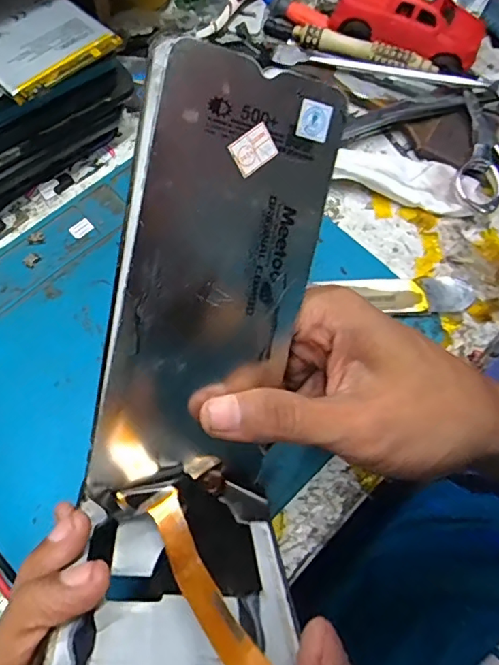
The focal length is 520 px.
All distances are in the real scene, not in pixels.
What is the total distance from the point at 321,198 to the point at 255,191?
2.8 centimetres

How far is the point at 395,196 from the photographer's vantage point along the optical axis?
0.303 m

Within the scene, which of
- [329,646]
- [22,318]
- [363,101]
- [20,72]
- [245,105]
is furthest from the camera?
[363,101]

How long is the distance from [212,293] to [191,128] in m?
0.055

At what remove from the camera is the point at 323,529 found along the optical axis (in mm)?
245

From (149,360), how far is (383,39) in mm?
279

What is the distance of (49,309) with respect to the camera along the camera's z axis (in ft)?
0.861

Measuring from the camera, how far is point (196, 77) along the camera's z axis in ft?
0.495

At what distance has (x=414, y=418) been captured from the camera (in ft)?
0.645

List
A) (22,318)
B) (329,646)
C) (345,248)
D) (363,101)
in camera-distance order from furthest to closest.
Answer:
1. (363,101)
2. (345,248)
3. (22,318)
4. (329,646)

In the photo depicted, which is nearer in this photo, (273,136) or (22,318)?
(273,136)

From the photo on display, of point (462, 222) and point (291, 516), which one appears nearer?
point (291, 516)

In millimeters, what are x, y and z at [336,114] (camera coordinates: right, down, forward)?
(30, -77, 178)

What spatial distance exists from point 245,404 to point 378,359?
0.054m

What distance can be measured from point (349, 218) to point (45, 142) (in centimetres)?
17.6

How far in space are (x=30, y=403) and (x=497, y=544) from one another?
358 mm

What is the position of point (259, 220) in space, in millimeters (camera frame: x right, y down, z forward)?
(3, -39, 178)

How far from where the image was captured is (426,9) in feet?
1.032

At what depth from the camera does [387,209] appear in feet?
1.011

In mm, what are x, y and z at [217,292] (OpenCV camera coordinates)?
(-11, -15, 178)

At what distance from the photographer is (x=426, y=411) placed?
0.650 feet

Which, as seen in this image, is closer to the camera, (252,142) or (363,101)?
(252,142)

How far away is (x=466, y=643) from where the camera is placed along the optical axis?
0.381m
